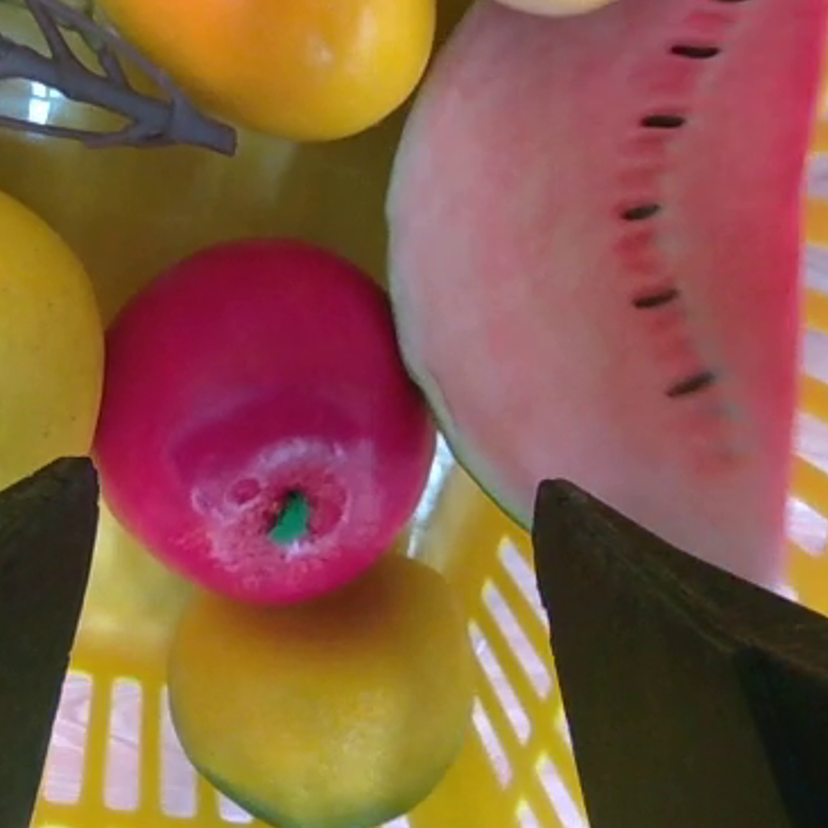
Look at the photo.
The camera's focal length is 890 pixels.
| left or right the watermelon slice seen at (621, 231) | right |
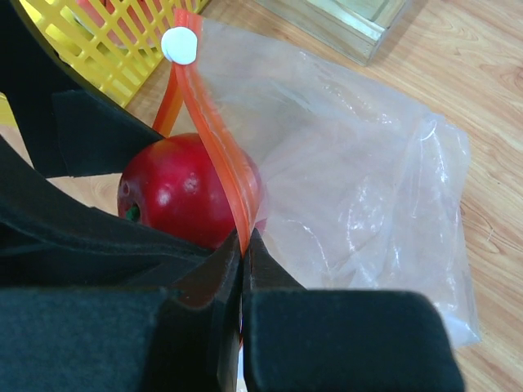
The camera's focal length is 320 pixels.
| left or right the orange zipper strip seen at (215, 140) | left |
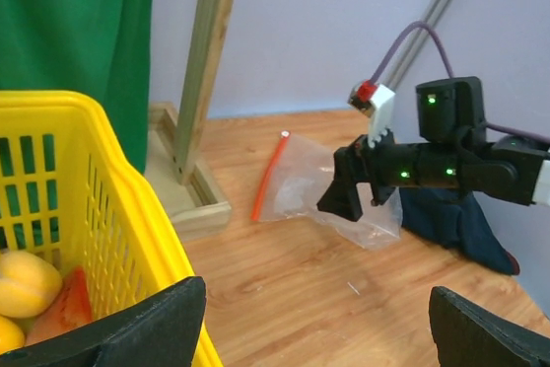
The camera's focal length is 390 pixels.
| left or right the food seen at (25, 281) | left |
